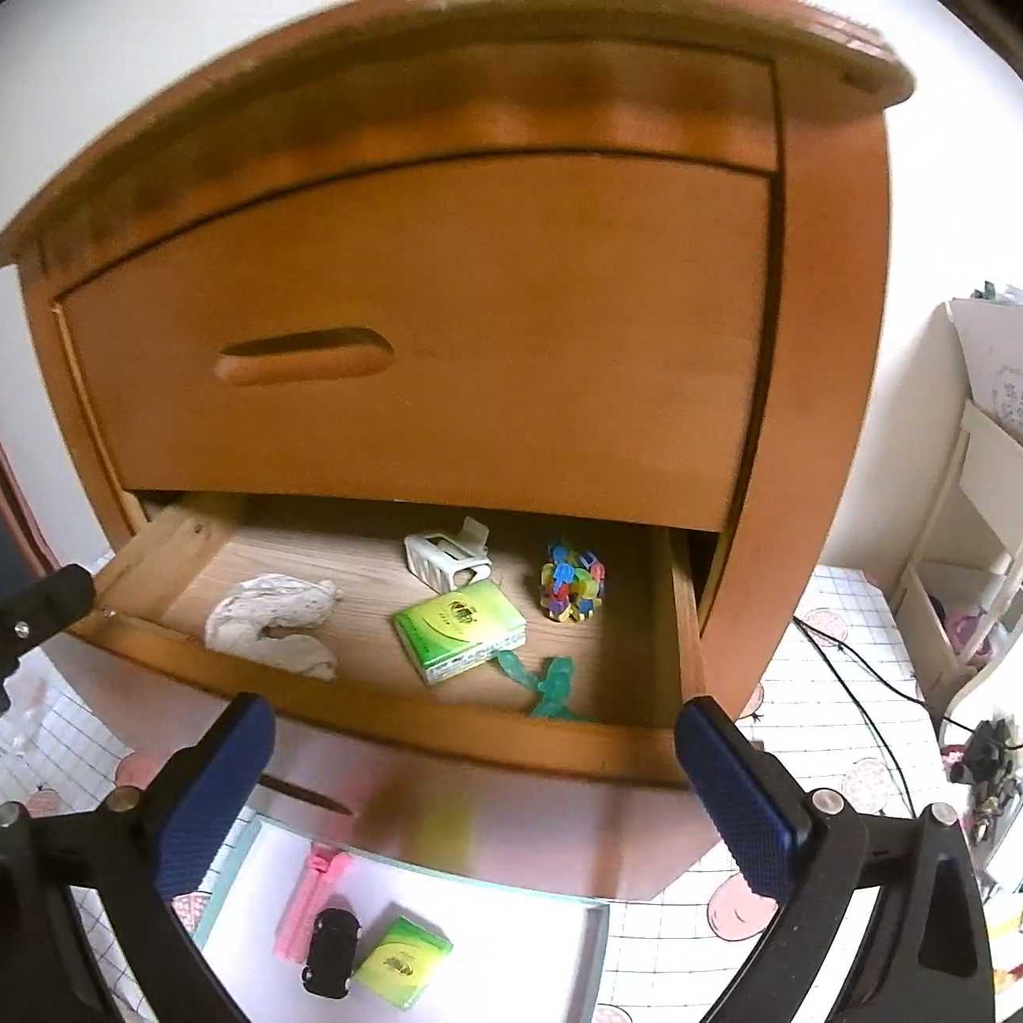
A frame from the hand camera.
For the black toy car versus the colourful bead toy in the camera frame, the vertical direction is down.
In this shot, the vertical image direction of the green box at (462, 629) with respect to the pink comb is up.
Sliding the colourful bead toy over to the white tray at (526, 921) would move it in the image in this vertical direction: down.
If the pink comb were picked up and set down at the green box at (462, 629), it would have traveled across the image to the right.
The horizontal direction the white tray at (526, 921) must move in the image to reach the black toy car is left.
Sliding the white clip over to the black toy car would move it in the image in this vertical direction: down.
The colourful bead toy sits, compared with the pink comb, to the right in the photo.
